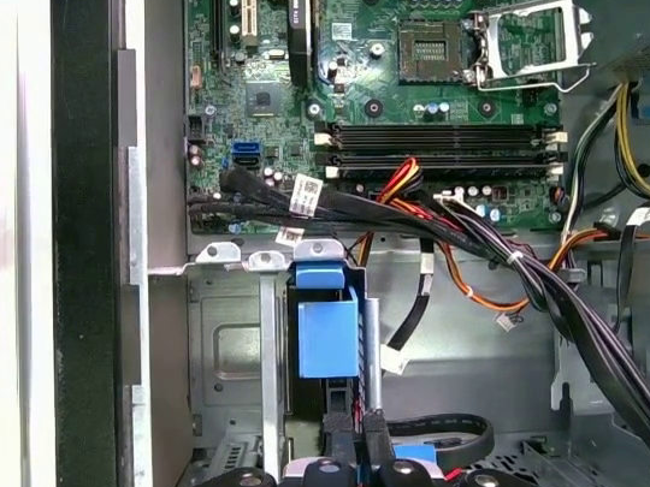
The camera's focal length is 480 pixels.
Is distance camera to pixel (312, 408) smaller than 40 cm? yes
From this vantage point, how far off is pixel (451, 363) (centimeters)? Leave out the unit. 32.3
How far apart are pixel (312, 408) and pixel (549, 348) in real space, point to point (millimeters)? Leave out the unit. 226
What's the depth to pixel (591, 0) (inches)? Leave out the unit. 11.4
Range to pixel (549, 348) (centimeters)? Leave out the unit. 32.7
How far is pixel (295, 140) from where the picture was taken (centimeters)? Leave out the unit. 30.6
